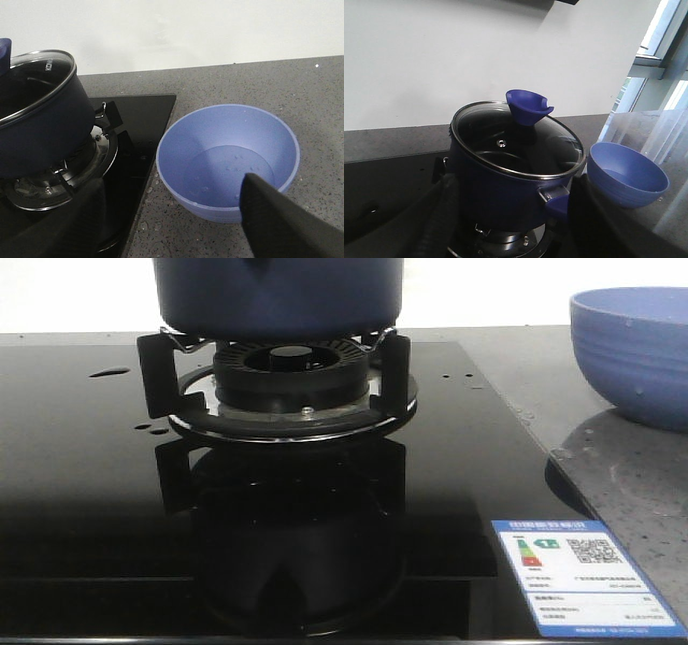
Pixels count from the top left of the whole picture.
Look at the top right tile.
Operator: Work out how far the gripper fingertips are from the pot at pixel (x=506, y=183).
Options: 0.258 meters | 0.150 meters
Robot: 0.150 meters
